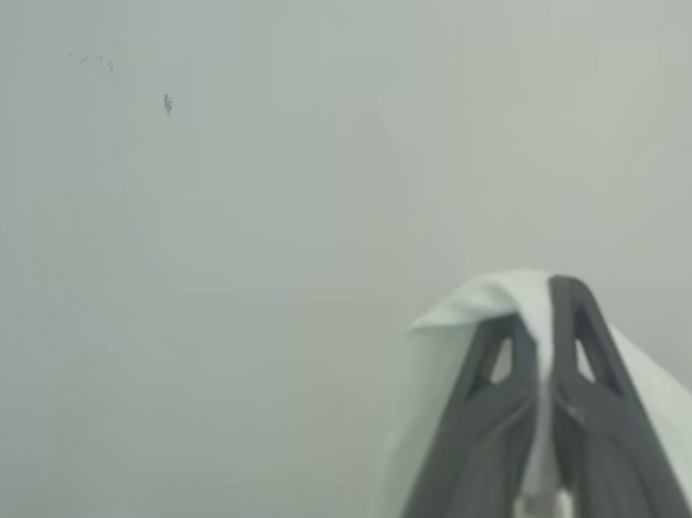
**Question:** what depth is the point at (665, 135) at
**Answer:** 0.465 meters

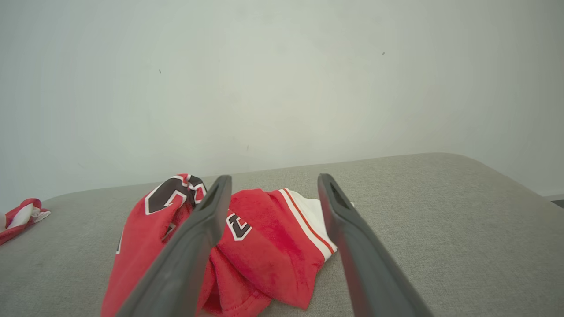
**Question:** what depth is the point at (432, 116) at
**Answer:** 0.585 meters

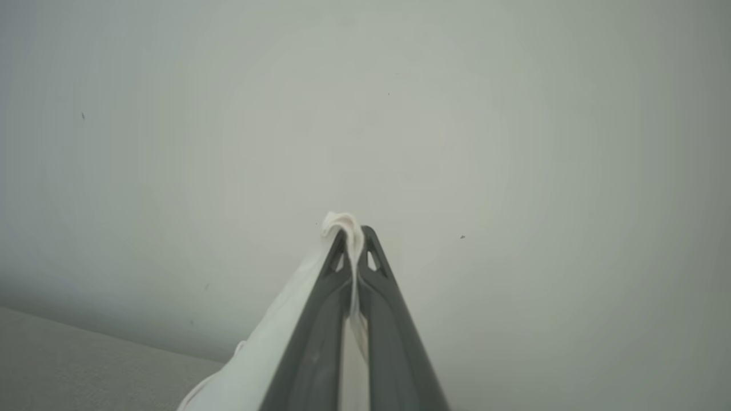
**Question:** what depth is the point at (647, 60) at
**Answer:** 0.340 meters

